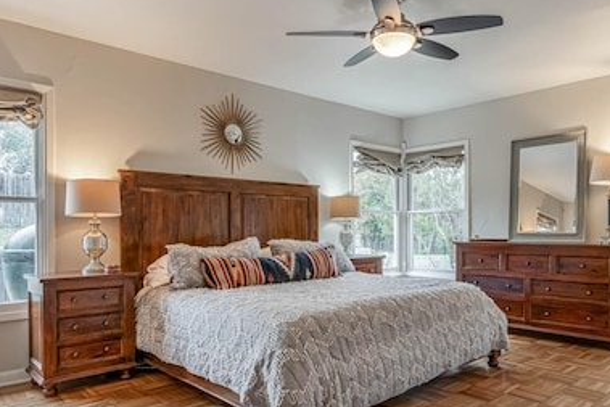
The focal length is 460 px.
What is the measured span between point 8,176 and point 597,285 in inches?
191

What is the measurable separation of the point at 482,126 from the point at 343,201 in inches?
74.7

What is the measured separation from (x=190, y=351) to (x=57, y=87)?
91.6 inches

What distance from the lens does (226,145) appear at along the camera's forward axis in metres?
4.73

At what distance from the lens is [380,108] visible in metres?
5.89

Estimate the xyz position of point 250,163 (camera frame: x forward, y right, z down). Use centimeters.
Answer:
(488, -53, -39)

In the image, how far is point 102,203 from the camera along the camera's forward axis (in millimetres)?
3576

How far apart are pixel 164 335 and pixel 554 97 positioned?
173 inches

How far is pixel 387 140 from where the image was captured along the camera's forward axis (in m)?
6.14

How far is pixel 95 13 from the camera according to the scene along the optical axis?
11.7ft

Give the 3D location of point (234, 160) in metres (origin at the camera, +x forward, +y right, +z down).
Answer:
(4.78, -0.68, -0.41)

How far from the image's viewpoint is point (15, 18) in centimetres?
370

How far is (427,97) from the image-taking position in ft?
17.4

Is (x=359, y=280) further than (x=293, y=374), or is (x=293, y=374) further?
(x=359, y=280)

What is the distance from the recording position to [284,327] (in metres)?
2.30

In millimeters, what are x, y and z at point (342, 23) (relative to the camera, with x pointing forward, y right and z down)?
(3475, 289, -1295)

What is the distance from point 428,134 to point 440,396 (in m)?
3.90

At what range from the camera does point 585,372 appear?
3207 mm

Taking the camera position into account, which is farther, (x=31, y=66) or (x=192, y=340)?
(x=31, y=66)

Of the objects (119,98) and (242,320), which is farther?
(119,98)

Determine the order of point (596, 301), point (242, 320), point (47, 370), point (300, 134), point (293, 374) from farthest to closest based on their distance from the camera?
point (300, 134), point (596, 301), point (47, 370), point (242, 320), point (293, 374)

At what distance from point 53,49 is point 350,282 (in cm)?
289

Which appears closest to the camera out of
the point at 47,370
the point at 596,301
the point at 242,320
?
the point at 242,320
